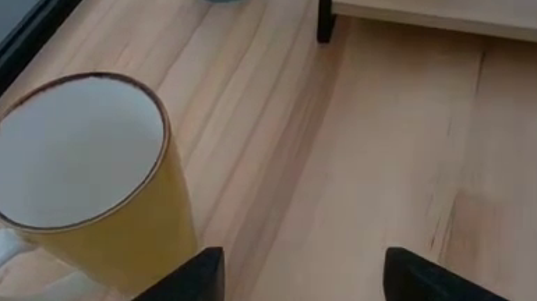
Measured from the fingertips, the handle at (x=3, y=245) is 0.170m away.
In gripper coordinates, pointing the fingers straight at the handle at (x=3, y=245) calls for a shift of 0.137m left and 0.040m down.
